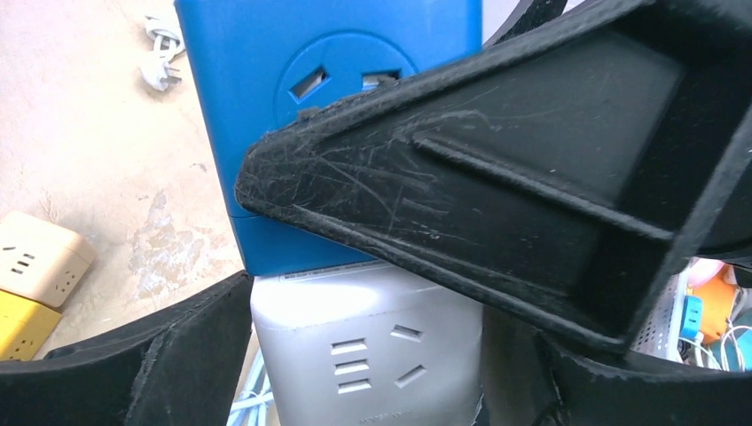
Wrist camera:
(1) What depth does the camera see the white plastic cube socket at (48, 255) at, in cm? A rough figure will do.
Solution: 30
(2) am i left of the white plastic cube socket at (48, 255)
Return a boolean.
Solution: false
